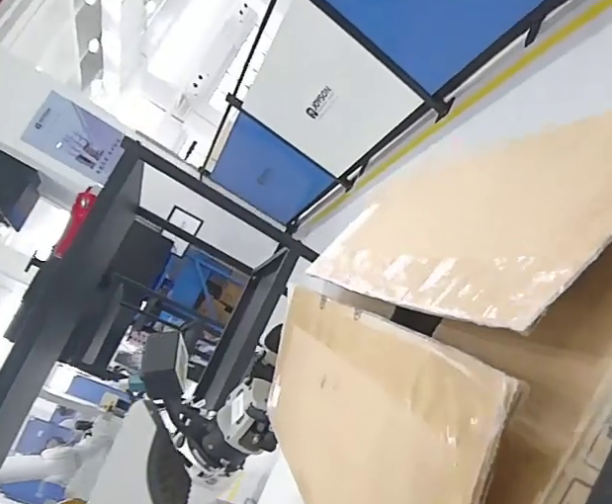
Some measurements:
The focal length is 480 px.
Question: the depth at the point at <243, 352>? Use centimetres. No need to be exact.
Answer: 101

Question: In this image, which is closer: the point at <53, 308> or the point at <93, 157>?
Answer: point at <53, 308>

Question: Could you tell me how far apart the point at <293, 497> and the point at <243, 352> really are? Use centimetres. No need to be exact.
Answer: 41

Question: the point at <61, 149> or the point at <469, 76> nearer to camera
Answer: point at <469, 76>

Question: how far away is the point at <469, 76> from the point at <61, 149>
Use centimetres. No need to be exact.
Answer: 259

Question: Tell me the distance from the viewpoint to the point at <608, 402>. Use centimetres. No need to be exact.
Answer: 13

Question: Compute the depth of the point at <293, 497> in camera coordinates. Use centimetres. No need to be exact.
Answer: 63

